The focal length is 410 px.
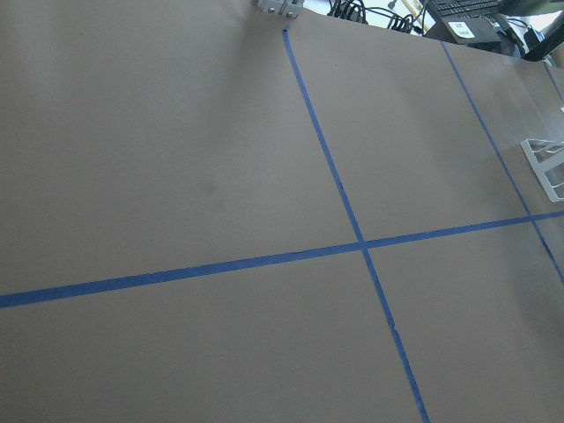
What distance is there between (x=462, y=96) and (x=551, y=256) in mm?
328

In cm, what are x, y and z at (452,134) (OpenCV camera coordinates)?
(29.2, -13.7, 70.5)

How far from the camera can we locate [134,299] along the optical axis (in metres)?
0.355

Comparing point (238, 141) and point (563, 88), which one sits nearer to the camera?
point (238, 141)

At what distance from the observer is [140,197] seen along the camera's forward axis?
396 mm

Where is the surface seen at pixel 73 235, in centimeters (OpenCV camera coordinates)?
(-18.1, 1.9, 35.4)

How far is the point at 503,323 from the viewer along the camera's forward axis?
1.834ft

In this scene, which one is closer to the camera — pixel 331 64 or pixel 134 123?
pixel 134 123

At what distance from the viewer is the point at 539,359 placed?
56.2 centimetres

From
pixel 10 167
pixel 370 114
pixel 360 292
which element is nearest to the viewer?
pixel 10 167

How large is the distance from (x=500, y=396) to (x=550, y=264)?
0.281 meters

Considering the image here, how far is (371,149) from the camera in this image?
587 mm

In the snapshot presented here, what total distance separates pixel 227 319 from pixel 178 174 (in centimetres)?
15.8

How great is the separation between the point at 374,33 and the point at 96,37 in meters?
0.476

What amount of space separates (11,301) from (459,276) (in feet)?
1.682

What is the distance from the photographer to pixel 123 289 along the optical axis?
1.163 feet

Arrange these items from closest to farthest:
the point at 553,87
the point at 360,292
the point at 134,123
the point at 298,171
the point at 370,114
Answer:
the point at 134,123, the point at 360,292, the point at 298,171, the point at 370,114, the point at 553,87

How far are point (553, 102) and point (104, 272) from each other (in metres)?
1.063

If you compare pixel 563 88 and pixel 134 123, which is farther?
pixel 563 88

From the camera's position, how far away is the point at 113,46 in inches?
18.02

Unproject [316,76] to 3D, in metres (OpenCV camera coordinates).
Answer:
(0.050, -0.202, 0.601)

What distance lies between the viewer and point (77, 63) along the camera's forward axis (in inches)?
16.82

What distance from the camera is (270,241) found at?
1.455 ft
